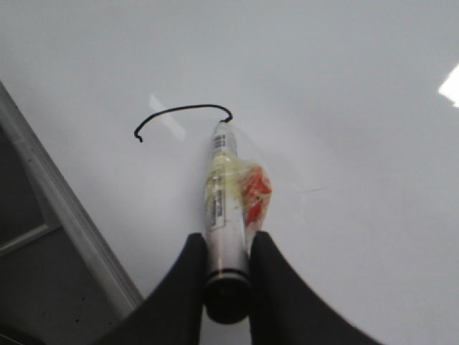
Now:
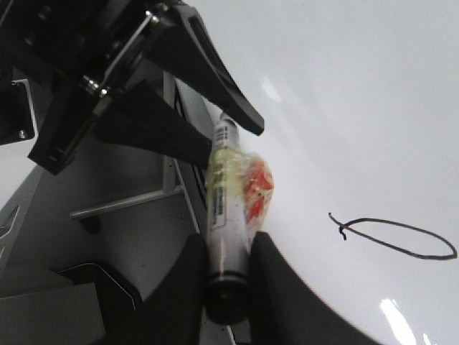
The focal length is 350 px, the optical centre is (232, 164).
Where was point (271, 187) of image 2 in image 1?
moved
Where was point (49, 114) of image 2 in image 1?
moved
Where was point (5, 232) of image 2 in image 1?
out of view
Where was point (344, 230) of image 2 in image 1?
[141, 134]
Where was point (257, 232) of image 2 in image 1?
on the gripper
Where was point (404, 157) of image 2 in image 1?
[175, 47]
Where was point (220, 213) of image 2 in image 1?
moved
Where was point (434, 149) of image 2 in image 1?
[196, 30]
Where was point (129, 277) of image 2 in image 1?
[28, 331]
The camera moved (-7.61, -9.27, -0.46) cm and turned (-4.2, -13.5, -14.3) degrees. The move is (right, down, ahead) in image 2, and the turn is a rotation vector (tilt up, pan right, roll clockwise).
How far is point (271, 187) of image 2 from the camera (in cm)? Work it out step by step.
Match in image 1: it moved, so can't triangulate
Depth ≈ 15.0 cm
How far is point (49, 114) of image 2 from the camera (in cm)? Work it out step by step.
Match in image 1: it moved, so can't triangulate
Depth ≈ 18.1 cm
